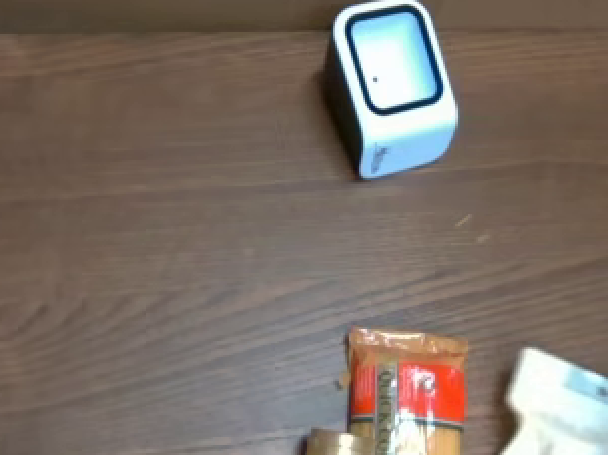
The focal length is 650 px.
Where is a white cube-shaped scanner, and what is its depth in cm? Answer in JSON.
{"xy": [390, 95], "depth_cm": 53.2}
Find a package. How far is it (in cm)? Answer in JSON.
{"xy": [594, 447], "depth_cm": 51.5}
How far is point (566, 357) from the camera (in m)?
0.563
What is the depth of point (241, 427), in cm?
49.7
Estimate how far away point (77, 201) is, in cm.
53.0
